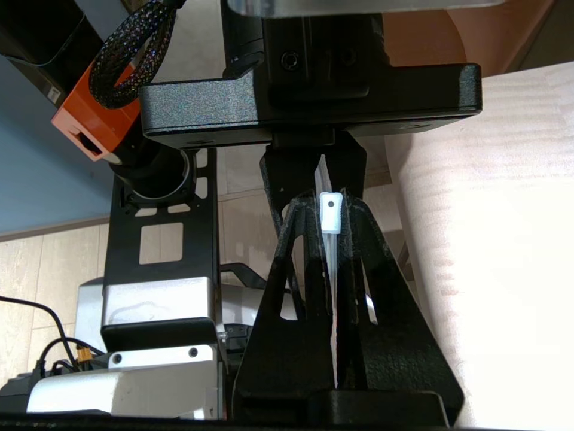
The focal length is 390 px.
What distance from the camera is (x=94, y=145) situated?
1.357ft

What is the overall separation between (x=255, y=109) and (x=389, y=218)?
3.288 feet

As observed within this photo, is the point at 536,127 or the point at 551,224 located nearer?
the point at 551,224

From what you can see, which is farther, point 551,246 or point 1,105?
point 1,105

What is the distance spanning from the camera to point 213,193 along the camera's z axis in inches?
21.78

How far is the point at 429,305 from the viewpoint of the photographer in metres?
0.30

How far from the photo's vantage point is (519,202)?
0.29 m

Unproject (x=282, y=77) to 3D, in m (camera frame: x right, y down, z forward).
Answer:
(-0.002, -0.050, 0.139)

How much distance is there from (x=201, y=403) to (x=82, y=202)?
91.5cm

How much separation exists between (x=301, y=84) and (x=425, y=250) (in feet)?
0.68

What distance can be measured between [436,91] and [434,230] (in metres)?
0.18

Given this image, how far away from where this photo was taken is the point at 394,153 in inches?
13.59

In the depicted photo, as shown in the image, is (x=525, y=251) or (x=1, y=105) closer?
(x=525, y=251)

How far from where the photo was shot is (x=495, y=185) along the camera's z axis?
0.963ft

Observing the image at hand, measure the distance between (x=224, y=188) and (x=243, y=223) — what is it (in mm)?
146

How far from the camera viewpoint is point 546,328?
253 mm

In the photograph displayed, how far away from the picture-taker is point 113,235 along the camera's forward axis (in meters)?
0.54

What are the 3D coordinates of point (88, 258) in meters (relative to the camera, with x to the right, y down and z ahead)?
(-0.628, 0.136, 1.220)

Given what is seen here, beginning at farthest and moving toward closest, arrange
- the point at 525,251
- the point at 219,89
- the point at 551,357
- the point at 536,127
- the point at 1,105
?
1. the point at 1,105
2. the point at 536,127
3. the point at 525,251
4. the point at 551,357
5. the point at 219,89

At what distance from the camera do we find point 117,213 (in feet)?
1.80

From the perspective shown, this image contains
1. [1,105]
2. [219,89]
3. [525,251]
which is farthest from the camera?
[1,105]

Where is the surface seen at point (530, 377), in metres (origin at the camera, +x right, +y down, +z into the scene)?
(0.158, 0.105, 0.245)

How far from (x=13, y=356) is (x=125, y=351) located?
928 millimetres
